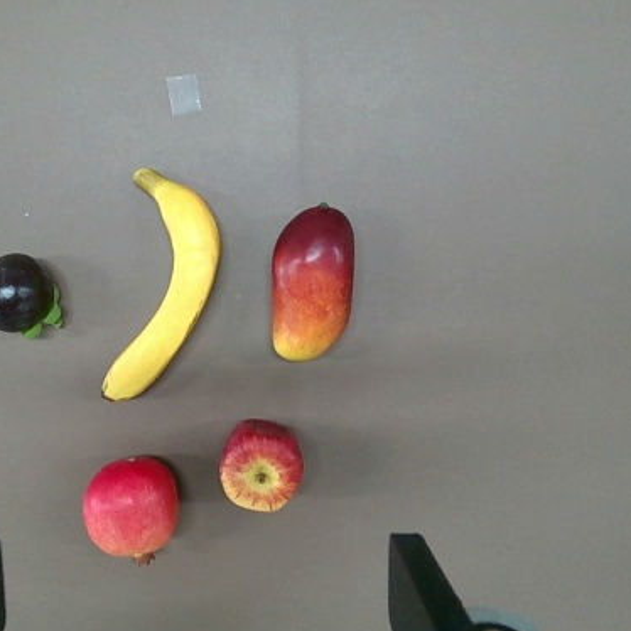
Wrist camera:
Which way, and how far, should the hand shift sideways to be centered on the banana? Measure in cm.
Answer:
4.5 cm left
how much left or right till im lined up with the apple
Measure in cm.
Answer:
2.4 cm right
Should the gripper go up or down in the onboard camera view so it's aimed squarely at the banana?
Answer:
Up
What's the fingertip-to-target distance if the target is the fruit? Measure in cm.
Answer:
About 36.3 cm
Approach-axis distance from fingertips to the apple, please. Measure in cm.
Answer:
About 33.2 cm
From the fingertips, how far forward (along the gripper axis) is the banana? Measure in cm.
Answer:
About 35.5 cm
